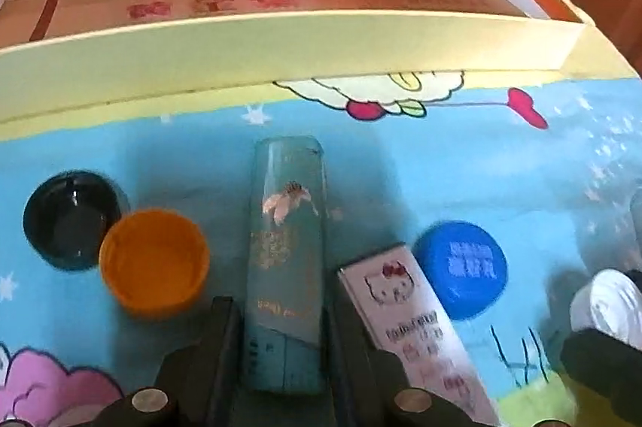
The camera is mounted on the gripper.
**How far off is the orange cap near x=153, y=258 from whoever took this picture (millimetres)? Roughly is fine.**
124

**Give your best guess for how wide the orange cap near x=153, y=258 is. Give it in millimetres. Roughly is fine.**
30

